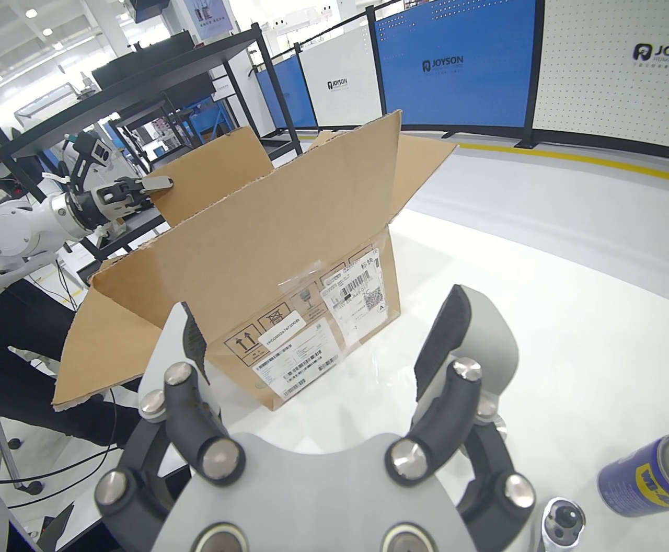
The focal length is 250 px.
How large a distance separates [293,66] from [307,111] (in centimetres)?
56.5

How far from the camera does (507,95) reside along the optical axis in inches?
70.09

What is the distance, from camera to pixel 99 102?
59.8 cm

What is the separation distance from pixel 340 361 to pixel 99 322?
0.288 m

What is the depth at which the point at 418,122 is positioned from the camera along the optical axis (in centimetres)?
251.2

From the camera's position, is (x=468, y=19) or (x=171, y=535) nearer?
(x=171, y=535)

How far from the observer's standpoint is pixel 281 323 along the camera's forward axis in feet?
0.870

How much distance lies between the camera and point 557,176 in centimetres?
149.1

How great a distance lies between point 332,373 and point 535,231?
1451mm

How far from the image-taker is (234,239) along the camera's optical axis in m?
0.177

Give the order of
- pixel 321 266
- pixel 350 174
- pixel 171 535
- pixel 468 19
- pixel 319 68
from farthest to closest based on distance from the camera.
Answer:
pixel 319 68, pixel 468 19, pixel 321 266, pixel 350 174, pixel 171 535

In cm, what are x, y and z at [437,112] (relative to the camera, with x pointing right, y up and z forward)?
(108.5, 161.9, 230.7)

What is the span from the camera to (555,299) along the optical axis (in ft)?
1.049

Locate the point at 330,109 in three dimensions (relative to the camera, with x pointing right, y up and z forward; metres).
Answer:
(0.071, 2.289, 3.265)

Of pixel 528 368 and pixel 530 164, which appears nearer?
pixel 528 368

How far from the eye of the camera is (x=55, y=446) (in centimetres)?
120.1

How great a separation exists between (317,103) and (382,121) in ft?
12.948
